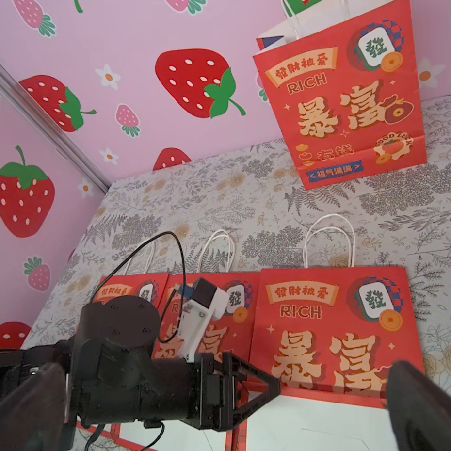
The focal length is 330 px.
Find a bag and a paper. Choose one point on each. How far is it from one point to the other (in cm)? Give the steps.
Bag: pixel (337, 59), depth ≈ 46.5 cm
Paper: pixel (318, 447), depth ≈ 38.1 cm
Difference in the image plane ≈ 45.9 cm
Depth difference = 46.5 − 38.1 = 8.4 cm
Straight-line distance = √(difference in the image plane² + depth difference²) = √(45.9² + 8.4²) = 46.7 cm
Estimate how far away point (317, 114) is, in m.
0.533
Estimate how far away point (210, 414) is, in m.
0.337
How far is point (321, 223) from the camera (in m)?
0.581
